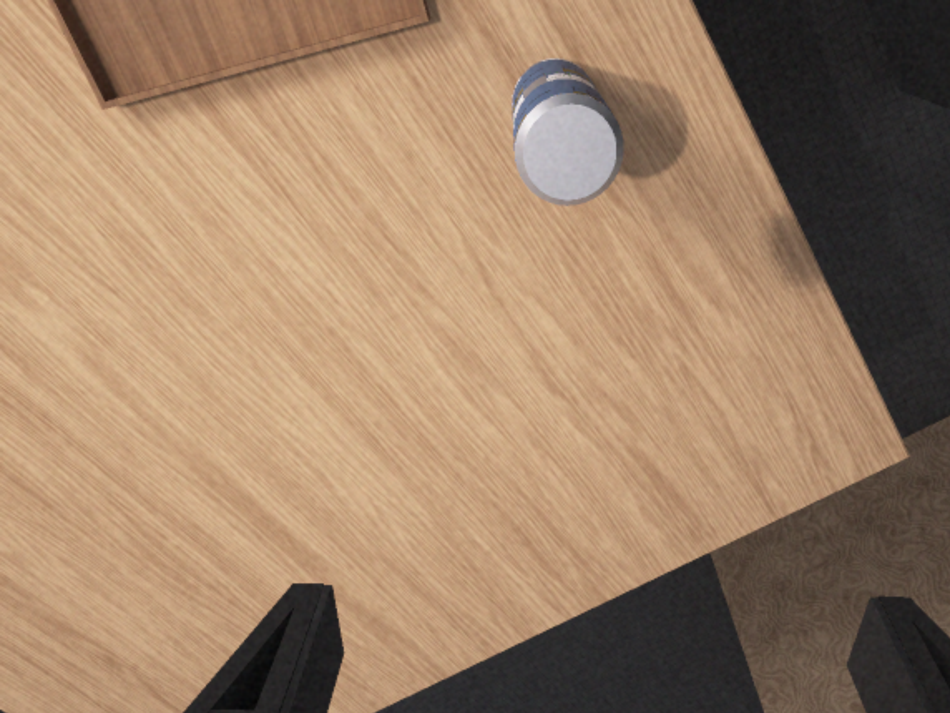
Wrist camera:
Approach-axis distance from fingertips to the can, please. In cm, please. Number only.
28.7
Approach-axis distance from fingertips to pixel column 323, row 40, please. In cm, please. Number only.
41.1
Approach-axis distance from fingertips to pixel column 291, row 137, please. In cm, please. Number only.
41.2
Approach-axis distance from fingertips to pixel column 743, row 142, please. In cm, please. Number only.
42.7
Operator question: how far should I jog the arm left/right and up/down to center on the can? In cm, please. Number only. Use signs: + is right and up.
[0.0, 1.2]
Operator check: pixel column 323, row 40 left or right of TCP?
left
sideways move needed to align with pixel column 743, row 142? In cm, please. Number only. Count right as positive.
12.1
